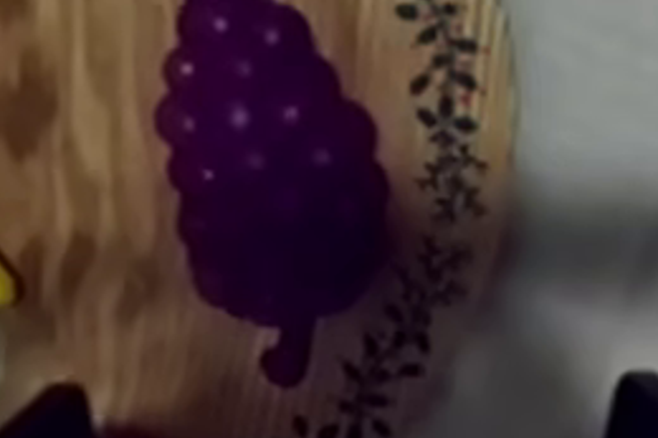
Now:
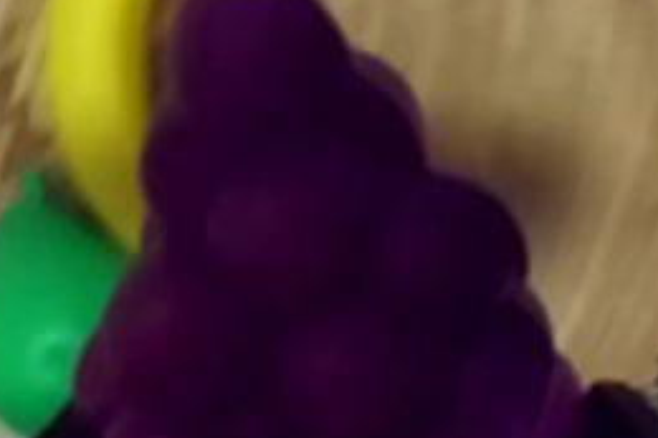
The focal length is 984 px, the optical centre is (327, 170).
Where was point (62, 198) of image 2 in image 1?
out of view
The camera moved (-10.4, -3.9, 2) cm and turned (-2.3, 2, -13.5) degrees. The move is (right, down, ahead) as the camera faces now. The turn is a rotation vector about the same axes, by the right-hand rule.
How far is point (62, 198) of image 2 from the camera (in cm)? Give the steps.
In image 1: out of view, so can't triangulate
Depth ~ 33.7 cm
